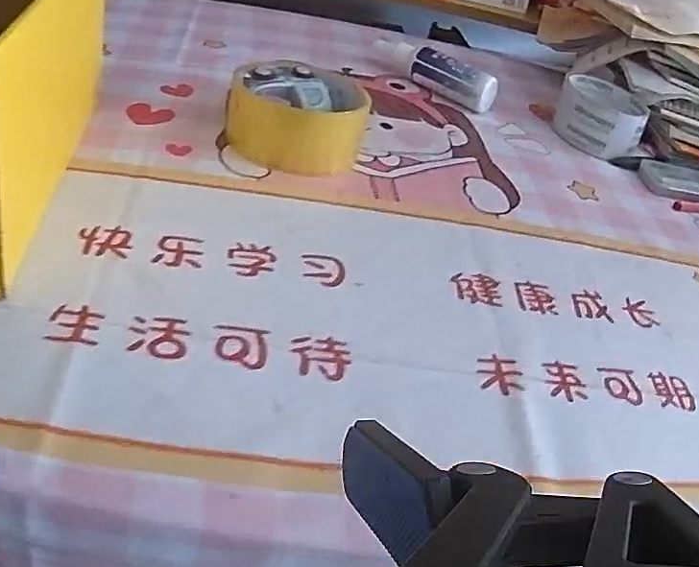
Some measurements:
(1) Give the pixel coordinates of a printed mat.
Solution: [286, 314]
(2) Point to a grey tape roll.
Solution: [599, 116]
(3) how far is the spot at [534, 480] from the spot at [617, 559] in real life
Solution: A string stretched from the spot at [617, 559] to the spot at [534, 480] would measure 22.8 cm.
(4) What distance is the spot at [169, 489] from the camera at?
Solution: From the look of it, the spot at [169, 489] is 24.4 cm from the camera.
